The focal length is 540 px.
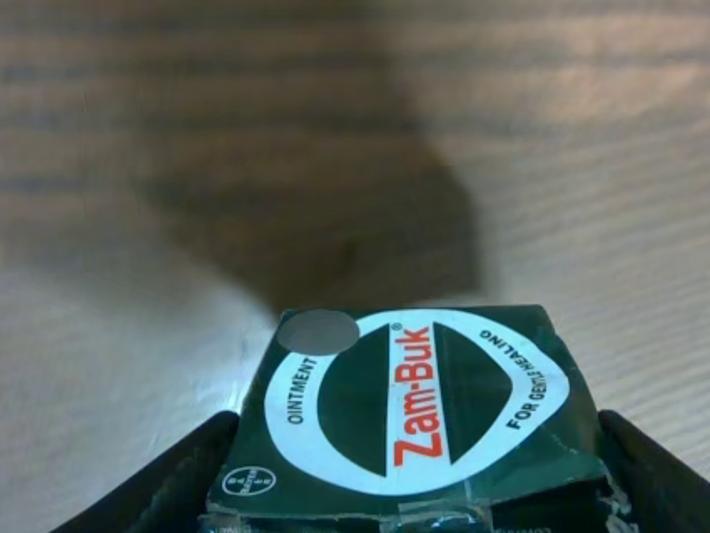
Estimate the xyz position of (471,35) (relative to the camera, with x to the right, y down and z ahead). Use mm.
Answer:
(32, -64, 146)

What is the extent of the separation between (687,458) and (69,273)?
0.196 m

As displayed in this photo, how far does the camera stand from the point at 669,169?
15.9cm

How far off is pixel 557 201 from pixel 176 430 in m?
0.124

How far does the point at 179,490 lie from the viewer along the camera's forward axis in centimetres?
7.3

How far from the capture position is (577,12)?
0.149 meters

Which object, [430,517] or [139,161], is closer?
[430,517]

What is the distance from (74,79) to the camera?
136 mm

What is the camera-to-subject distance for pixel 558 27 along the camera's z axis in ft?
0.488

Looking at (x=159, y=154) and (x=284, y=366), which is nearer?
(x=284, y=366)

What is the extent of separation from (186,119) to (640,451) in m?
0.124

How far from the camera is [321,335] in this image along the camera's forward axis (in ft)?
0.395

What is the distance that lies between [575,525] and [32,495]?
0.137 m

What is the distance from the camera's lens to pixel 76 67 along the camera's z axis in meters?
0.135

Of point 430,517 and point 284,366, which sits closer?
point 430,517

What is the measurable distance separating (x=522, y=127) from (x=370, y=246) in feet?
0.182

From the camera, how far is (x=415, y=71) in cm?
14.6

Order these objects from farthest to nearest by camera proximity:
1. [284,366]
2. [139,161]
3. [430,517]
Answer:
[139,161], [284,366], [430,517]

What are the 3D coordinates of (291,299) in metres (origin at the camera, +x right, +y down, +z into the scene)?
(-0.017, 0.009, 0.150)

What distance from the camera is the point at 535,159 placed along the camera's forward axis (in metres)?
0.153

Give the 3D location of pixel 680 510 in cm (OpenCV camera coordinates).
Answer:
(3.9, 3.0, 6.2)

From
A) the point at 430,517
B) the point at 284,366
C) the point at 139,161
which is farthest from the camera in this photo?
the point at 139,161

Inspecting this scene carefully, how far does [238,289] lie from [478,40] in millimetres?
95
